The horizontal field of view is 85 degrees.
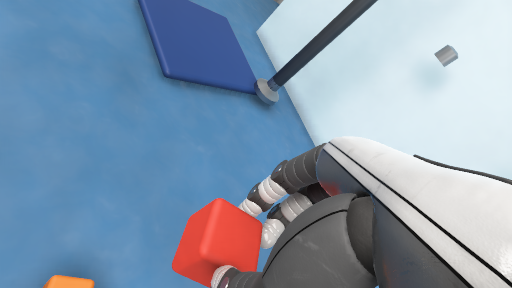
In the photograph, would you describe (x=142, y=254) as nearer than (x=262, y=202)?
No

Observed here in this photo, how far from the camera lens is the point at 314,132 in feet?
2.838

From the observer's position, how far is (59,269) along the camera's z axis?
304mm

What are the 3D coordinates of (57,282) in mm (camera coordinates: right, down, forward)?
(-189, 132, 266)

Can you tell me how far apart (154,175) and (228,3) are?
2.565ft

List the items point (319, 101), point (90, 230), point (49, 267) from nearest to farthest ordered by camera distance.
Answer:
point (49, 267), point (90, 230), point (319, 101)

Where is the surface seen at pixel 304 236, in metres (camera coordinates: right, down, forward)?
(0.015, 0.028, 0.086)

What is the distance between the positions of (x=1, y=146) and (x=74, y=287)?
190mm

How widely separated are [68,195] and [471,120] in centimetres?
75.8

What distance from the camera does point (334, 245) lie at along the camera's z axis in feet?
0.260

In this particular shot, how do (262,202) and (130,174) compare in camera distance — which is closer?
(262,202)

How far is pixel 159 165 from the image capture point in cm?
45.6

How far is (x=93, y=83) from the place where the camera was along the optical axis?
45.4cm

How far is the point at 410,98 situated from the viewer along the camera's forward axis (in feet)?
2.257

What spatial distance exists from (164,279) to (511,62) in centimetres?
75.1

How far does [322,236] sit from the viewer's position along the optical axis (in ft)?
0.268

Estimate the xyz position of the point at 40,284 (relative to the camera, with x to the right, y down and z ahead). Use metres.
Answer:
(-0.221, 0.144, 0.287)

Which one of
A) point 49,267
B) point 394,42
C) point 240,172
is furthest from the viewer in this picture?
point 394,42

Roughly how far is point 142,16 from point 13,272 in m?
0.543

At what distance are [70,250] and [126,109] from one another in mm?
235

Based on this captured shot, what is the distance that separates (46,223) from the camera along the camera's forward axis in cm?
31.7

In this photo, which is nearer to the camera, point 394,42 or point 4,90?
point 4,90

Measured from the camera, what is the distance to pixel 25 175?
0.327 m
